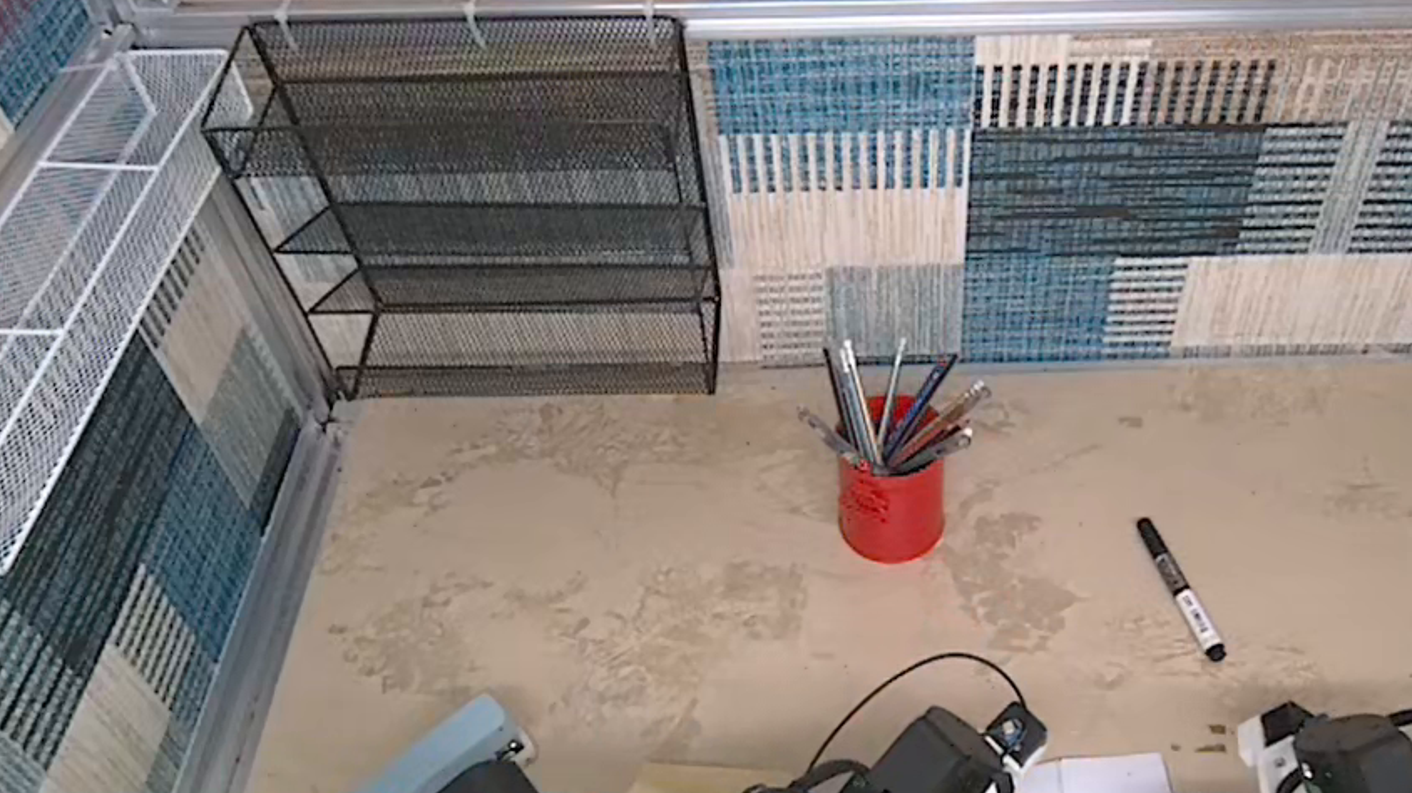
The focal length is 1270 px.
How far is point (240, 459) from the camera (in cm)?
113.8
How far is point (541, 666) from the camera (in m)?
1.032
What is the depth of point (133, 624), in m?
0.963
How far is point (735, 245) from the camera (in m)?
1.156
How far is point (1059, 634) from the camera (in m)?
1.048
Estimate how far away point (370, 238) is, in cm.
112.6
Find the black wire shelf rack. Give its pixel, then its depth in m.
(450, 204), 1.105 m
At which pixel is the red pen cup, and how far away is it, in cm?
(889, 512), 103.6 cm
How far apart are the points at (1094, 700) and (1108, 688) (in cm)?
1.6
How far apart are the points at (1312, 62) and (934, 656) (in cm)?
57.7
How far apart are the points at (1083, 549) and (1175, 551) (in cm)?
7.8
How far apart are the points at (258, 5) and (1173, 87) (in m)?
0.711
